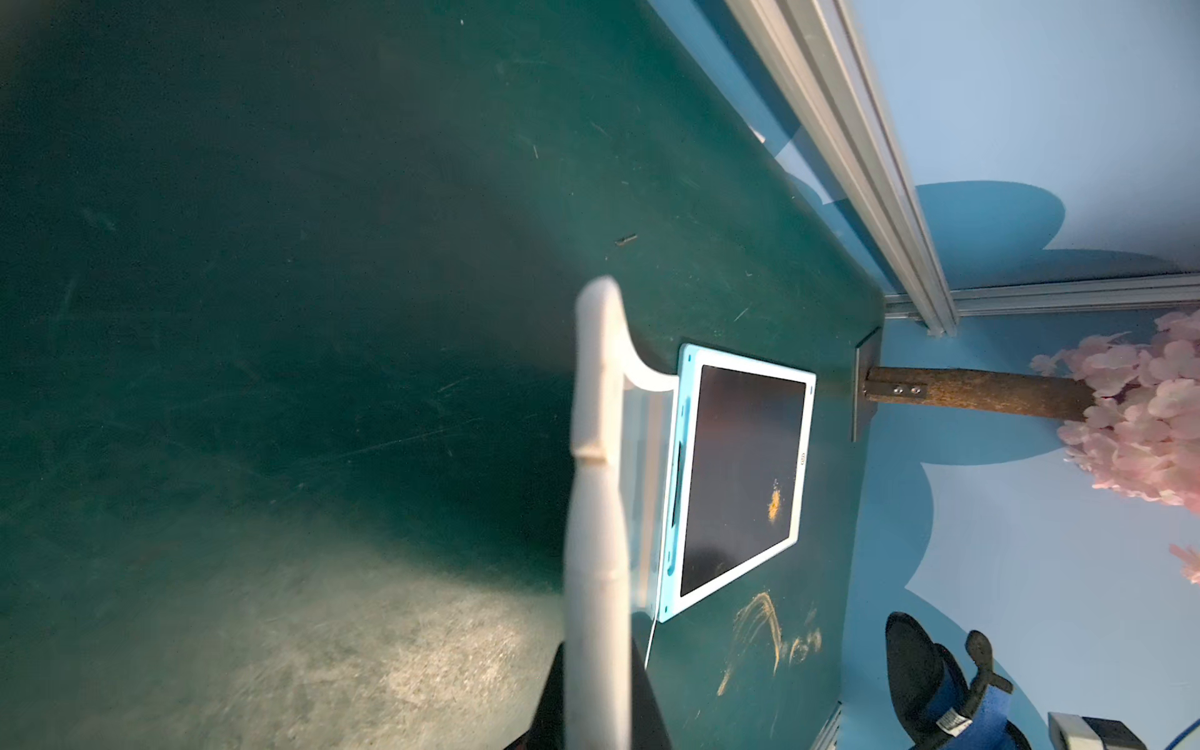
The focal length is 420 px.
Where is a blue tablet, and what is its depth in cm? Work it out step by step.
Location: (744, 417)
Opposite edges: (726, 583), (749, 358)
Size in pixels = √((749 − 726)² + (583 − 358)²) = 226 px
True size ≈ 18.7 cm
Depth = focal length × true size / size in pixels = 420 × 18.7 / 226 = 34.8 cm
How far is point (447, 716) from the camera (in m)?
0.188
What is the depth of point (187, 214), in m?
0.114
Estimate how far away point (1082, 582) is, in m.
0.584
